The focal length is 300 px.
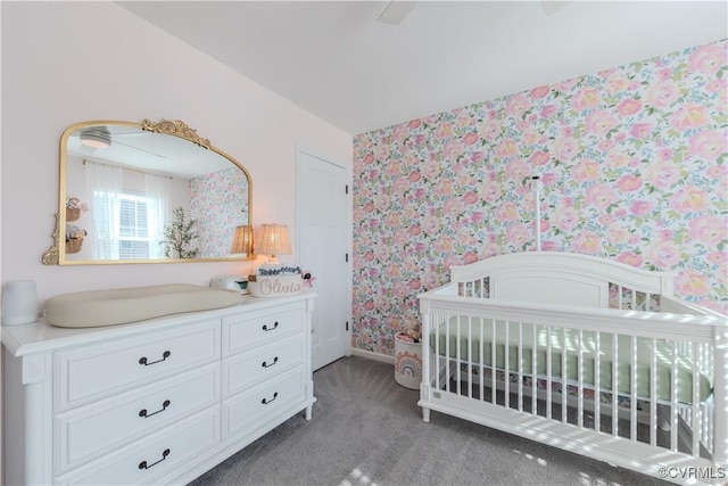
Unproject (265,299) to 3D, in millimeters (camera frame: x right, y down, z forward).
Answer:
(-573, 331, 1727)

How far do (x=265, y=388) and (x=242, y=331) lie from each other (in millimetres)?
387

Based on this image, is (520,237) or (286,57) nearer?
(286,57)

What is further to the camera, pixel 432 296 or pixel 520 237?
pixel 520 237

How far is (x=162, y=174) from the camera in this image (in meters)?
1.69

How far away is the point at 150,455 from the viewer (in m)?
1.23

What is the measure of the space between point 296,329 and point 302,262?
80 centimetres

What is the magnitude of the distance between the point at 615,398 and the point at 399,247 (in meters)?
1.86

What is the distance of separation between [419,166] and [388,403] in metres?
2.04

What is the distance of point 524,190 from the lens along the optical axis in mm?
2344

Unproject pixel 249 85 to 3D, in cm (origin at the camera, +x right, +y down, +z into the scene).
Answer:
(-83, -114, 216)

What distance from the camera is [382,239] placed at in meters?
3.02

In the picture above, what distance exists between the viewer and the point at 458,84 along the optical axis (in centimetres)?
225

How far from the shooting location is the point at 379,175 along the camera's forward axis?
305 centimetres

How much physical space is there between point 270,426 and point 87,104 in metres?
1.90

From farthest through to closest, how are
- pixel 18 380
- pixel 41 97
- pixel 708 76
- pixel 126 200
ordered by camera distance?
pixel 708 76, pixel 126 200, pixel 41 97, pixel 18 380

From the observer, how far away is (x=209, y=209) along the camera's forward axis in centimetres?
189

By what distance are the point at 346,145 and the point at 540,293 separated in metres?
2.27

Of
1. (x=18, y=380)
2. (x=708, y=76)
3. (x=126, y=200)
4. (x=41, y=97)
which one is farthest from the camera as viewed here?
(x=708, y=76)

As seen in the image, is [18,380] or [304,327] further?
[304,327]

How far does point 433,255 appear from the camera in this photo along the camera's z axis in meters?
2.73

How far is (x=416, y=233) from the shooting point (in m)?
2.83

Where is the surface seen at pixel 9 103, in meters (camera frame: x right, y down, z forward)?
(-1.44, -0.57, 1.21)
